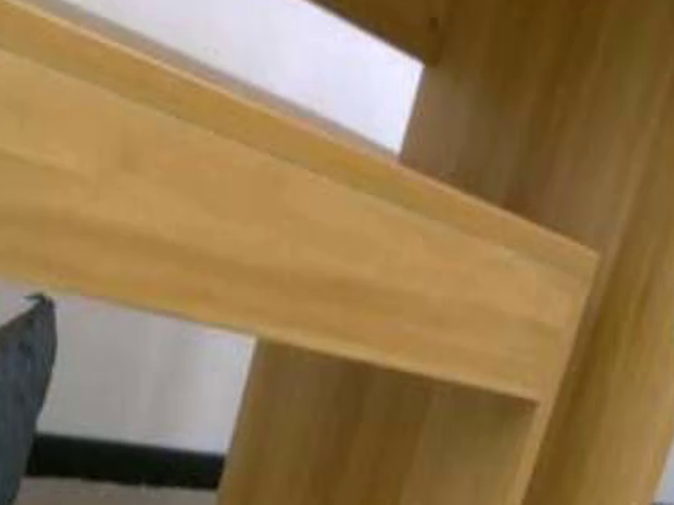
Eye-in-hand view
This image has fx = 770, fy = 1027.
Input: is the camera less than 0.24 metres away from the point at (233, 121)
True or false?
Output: false
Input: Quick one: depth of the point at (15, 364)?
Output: 0.104 metres
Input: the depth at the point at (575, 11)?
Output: 0.572 metres
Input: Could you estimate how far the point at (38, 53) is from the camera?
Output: 0.286 metres
